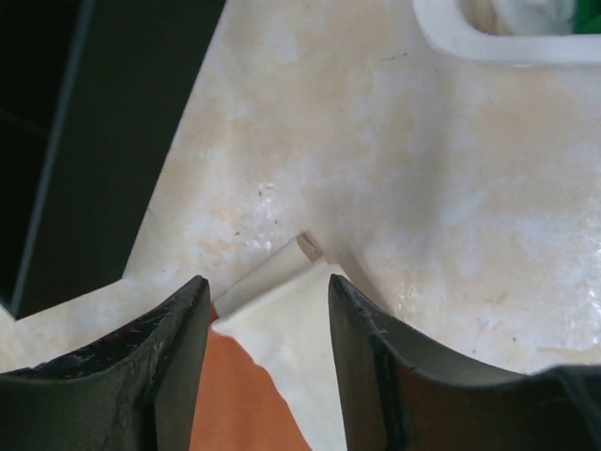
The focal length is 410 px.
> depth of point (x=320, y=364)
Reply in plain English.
The distance from the camera to point (x=320, y=364) is 226 mm.
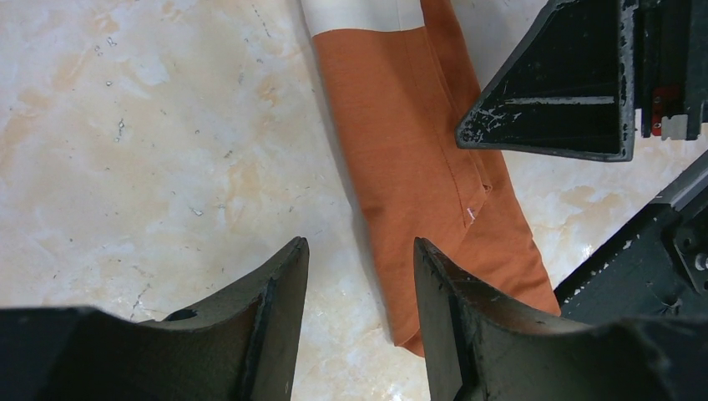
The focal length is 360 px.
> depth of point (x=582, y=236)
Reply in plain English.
The distance from the camera to point (x=582, y=236) is 252 mm.
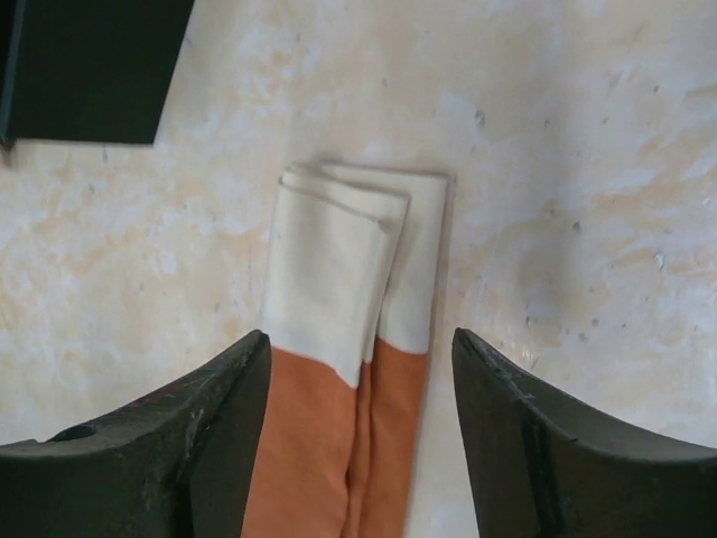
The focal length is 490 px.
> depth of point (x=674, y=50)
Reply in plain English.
The distance from the camera to point (x=674, y=50) is 157 mm.
